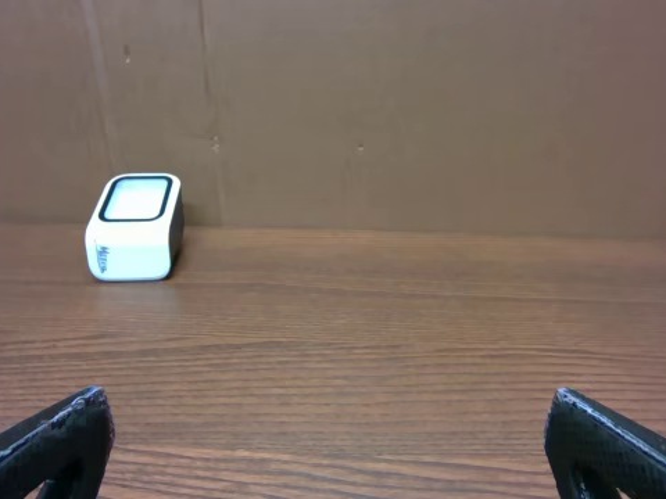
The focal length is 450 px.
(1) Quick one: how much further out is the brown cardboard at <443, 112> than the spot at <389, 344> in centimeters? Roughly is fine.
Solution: Approximately 17 cm
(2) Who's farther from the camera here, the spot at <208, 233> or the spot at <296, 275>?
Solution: The spot at <208, 233>
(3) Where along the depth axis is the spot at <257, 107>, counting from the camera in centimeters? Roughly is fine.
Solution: Approximately 58 cm
